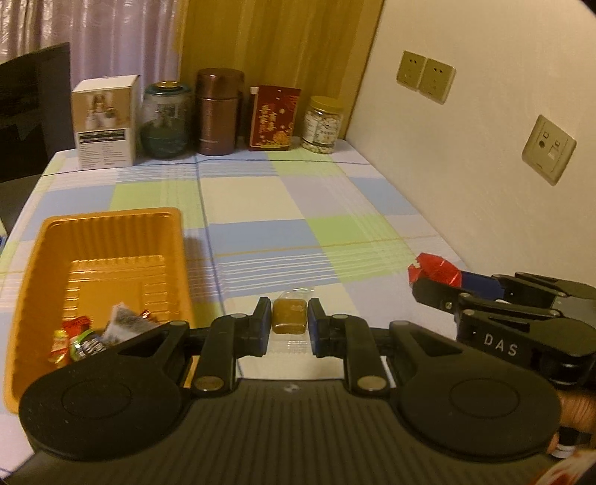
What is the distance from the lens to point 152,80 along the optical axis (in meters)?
1.154

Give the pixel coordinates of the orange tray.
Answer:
[41, 269]

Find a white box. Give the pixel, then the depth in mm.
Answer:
(104, 123), 434 mm

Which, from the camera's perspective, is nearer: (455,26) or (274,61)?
(455,26)

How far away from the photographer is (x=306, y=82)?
26.44 inches

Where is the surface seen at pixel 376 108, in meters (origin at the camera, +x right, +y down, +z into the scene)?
(0.239, -0.351, 0.688)

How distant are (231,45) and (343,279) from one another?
1.878 feet

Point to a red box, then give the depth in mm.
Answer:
(274,118), 616 mm

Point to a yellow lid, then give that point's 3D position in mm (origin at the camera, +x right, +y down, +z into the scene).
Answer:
(326, 104), at (92, -333, 649)

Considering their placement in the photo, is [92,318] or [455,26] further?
[455,26]

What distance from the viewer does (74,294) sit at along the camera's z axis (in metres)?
0.281

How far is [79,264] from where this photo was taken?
316 millimetres

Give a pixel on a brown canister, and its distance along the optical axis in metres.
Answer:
[220, 112], 0.555 metres

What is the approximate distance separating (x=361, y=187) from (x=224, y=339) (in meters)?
0.593

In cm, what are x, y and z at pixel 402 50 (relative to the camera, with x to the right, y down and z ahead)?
(28.3, -46.9, 54.8)

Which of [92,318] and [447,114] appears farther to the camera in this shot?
[447,114]

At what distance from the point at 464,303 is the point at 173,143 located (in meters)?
0.596

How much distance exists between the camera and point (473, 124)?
1.406 ft

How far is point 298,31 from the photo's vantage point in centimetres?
55.9

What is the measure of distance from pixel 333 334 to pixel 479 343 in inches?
3.61

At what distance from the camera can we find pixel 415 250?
19.33 inches

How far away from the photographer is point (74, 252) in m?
0.311

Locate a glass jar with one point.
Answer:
(166,119)
